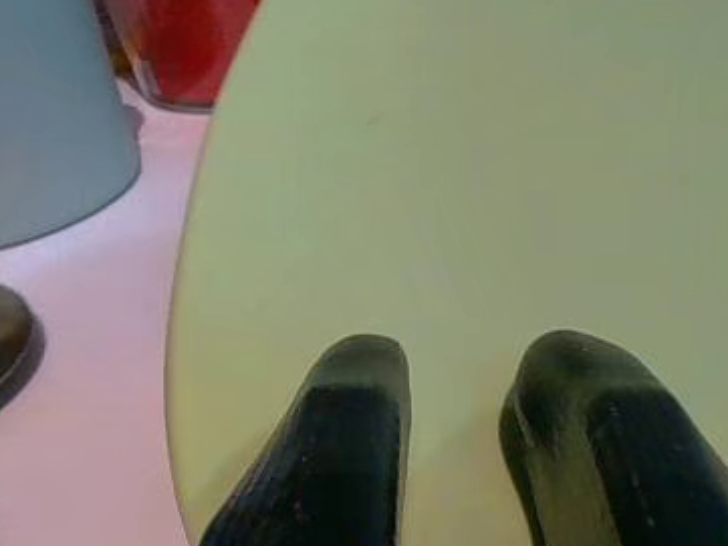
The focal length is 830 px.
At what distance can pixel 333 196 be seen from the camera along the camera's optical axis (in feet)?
0.429

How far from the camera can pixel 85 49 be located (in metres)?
0.239

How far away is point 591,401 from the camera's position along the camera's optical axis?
7.6cm

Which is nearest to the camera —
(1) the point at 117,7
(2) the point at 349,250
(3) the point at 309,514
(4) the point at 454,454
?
(3) the point at 309,514

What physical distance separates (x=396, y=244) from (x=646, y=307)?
38mm

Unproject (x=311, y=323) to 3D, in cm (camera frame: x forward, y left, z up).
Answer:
(12.0, 0.8, -0.7)

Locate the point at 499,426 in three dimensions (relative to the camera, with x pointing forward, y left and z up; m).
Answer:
(0.105, -0.018, -0.020)

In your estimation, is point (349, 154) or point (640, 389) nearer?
point (640, 389)

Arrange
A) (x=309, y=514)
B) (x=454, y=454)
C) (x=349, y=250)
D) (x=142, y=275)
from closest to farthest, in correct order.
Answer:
1. (x=309, y=514)
2. (x=454, y=454)
3. (x=349, y=250)
4. (x=142, y=275)

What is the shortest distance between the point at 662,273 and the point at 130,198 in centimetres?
18.2

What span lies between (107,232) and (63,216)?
16 mm

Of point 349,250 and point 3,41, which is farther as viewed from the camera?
point 3,41

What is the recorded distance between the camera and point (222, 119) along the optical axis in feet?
0.466

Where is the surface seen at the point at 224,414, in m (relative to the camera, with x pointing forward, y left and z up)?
(0.120, 0.020, -0.021)

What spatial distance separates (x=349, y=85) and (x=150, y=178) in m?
0.143

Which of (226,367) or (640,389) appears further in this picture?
(226,367)

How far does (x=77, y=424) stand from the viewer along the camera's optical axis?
15.5cm

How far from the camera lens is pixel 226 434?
0.391 feet

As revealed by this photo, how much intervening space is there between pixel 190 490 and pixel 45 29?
6.09 inches

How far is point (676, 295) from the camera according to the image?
0.112m

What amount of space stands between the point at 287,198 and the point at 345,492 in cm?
7.3

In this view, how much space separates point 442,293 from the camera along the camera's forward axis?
0.390ft

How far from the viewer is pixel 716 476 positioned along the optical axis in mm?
67
